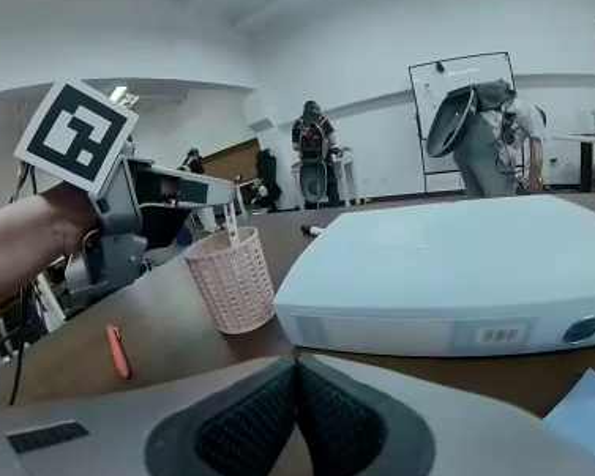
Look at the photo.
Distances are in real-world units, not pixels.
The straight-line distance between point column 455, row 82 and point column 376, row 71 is 98 cm.
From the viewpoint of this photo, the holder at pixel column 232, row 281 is 23 cm away.
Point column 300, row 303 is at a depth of 18 cm.
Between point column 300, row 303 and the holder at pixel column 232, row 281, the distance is 9 cm.
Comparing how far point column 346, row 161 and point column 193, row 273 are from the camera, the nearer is point column 193, row 273.
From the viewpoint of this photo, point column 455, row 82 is 213 cm away.
